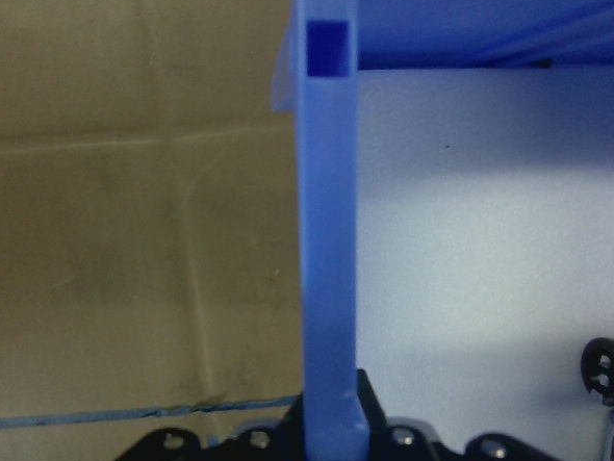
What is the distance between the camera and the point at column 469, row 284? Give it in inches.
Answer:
Approximately 9.3 in.
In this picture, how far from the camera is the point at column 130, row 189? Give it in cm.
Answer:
The camera is 35.7 cm from the point at column 130, row 189.
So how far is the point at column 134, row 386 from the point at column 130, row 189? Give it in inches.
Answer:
It comes to 6.5 in.
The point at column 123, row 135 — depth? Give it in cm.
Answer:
It's roughly 34.6 cm from the lens.
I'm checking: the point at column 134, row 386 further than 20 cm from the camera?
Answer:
yes
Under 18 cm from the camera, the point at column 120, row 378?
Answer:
no
